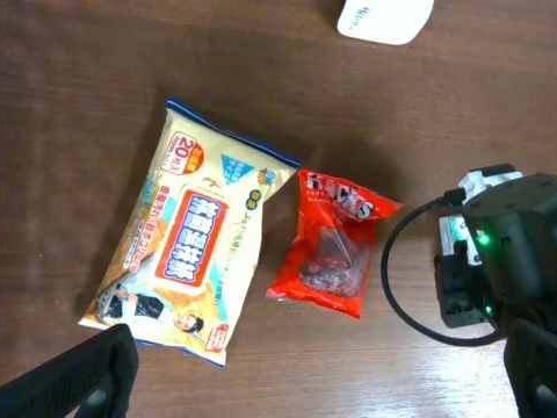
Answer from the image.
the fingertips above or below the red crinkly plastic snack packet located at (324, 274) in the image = below
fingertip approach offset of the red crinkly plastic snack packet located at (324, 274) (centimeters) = 22.7
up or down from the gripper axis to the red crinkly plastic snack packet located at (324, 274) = down
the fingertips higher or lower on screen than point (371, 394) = higher
